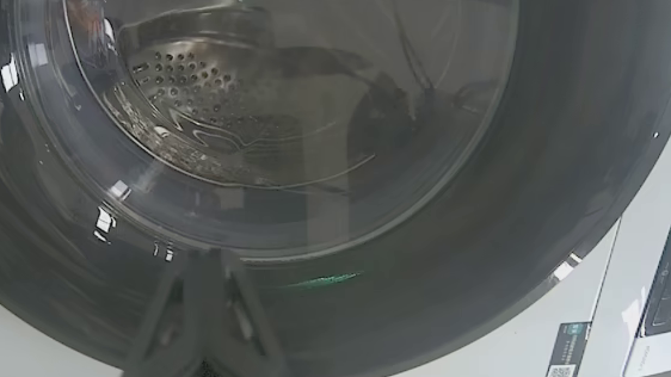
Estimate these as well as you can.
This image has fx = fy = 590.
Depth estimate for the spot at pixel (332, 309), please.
The camera is 42.5 centimeters from the spot at pixel (332, 309).
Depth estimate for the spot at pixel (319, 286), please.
The camera is 42.9 centimeters from the spot at pixel (319, 286).
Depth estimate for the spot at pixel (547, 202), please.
The camera is 40.1 centimeters from the spot at pixel (547, 202).
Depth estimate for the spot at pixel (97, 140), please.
The camera is 40.0 centimeters from the spot at pixel (97, 140).
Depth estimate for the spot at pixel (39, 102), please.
The camera is 37.4 centimeters from the spot at pixel (39, 102).
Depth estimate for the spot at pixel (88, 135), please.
The camera is 39.7 centimeters from the spot at pixel (88, 135).
